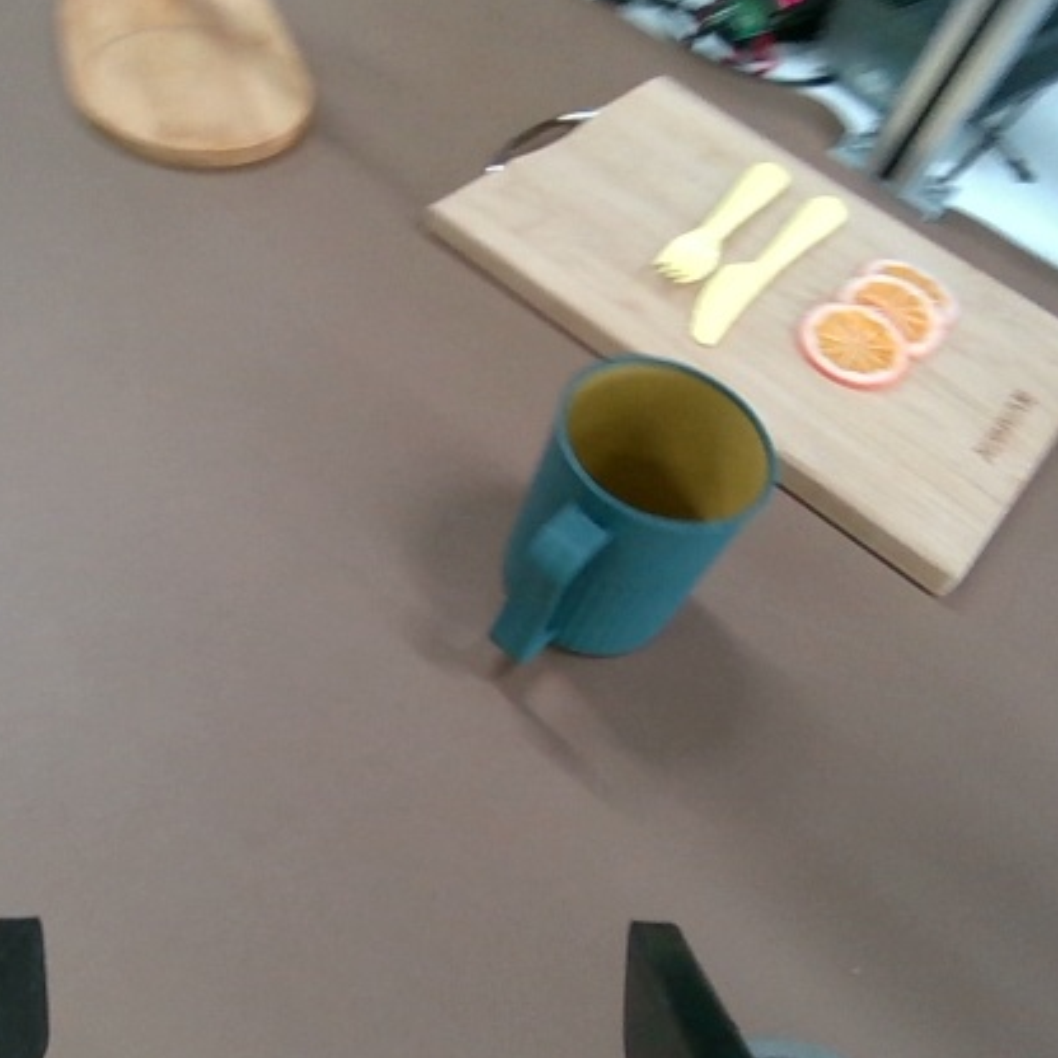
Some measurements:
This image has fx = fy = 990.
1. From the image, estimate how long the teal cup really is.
around 11.8 cm
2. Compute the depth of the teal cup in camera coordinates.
39.8 cm or so.
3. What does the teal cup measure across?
I'd put it at 7.1 cm.
